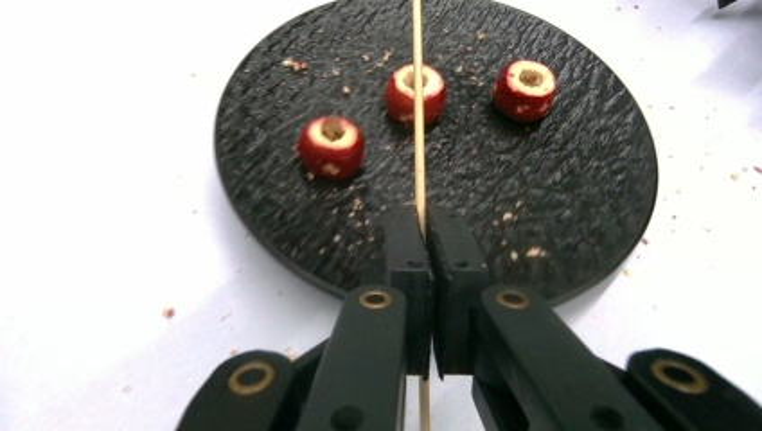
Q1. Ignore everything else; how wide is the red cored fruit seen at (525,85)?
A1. About 29mm.

